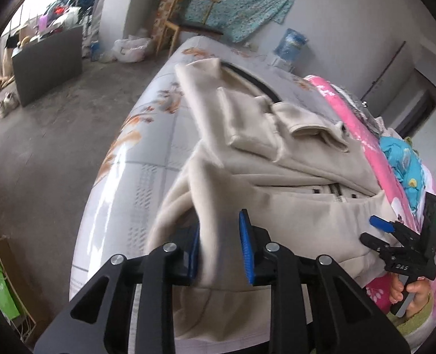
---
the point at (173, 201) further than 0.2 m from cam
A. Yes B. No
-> B. No
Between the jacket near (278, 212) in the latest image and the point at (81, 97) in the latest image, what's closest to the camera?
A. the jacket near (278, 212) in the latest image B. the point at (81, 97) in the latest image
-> A. the jacket near (278, 212) in the latest image
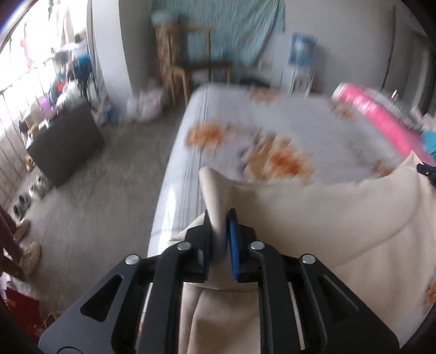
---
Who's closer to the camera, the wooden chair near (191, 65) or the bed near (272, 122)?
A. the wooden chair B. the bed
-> B. the bed
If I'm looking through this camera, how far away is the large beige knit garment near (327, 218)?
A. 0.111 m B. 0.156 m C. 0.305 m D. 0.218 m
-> B. 0.156 m
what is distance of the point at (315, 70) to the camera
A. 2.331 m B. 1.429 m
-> B. 1.429 m
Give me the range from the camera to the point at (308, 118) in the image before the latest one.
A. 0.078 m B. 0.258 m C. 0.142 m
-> B. 0.258 m
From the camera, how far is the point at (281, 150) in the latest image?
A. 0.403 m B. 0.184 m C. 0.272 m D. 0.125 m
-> C. 0.272 m
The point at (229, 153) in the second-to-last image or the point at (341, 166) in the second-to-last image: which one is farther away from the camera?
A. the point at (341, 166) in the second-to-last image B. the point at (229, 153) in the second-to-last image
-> A. the point at (341, 166) in the second-to-last image
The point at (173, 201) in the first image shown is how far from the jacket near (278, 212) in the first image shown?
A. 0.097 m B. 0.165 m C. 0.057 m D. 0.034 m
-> A. 0.097 m
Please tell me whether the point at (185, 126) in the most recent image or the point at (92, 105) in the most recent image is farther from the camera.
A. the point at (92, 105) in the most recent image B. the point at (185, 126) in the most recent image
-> A. the point at (92, 105) in the most recent image
